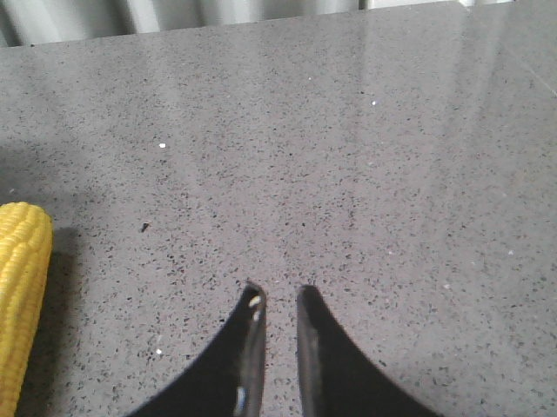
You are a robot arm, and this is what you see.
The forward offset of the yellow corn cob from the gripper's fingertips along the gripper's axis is 133 mm.
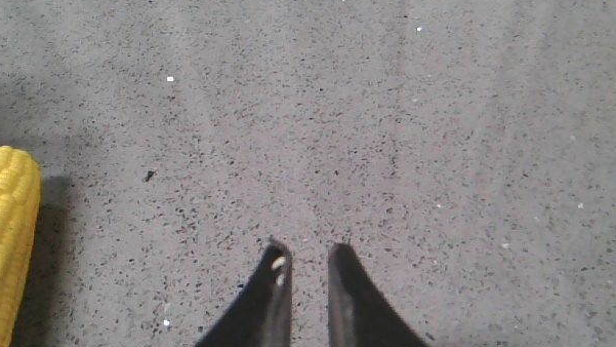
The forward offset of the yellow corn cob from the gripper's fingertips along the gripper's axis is 133 mm.
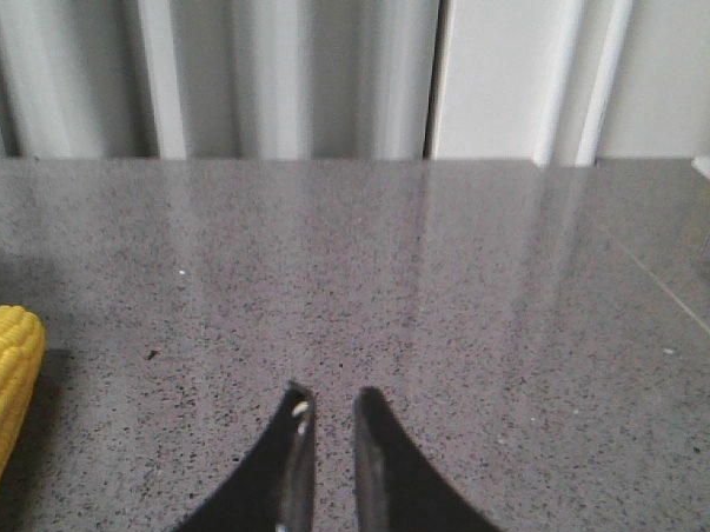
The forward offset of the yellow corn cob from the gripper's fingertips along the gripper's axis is 151 mm.
